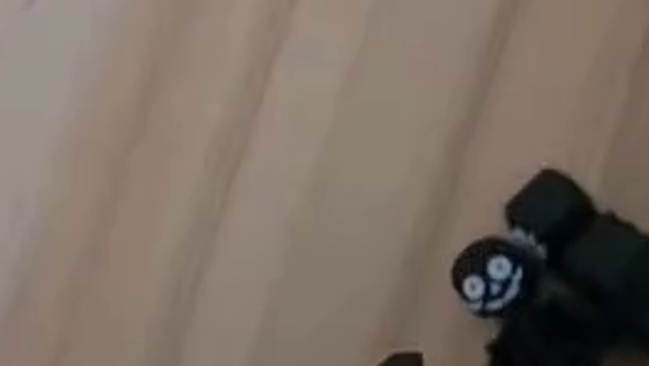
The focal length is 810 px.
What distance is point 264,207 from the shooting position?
13.9cm

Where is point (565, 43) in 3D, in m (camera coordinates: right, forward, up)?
(0.040, 0.131, 0.023)

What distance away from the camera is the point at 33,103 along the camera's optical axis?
157mm

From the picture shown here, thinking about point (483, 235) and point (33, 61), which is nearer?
point (483, 235)

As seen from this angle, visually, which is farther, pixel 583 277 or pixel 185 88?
pixel 185 88

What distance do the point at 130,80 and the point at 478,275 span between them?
7.3cm

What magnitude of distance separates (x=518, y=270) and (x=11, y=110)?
9.7 centimetres

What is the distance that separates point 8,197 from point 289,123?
0.169ft

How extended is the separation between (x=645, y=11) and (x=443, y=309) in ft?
0.194

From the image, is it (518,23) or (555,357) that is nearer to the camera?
(555,357)

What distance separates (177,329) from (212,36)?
0.168 feet

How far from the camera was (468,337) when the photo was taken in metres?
0.123

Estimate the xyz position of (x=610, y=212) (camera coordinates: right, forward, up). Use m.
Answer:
(0.042, 0.115, -0.004)

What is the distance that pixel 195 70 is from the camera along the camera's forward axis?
5.88 inches

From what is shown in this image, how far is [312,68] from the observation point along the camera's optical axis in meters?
0.143

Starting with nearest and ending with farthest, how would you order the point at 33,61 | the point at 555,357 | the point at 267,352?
the point at 555,357 < the point at 267,352 < the point at 33,61

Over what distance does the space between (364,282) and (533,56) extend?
47 mm

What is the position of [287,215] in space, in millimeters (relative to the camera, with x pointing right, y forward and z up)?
(-6, 137, -6)

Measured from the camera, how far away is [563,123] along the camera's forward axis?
12.7cm

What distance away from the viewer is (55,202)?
15.1 cm

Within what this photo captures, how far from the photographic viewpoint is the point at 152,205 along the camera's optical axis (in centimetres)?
14.5

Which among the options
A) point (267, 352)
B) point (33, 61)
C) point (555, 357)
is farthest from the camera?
point (33, 61)

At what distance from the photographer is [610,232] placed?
0.112 meters
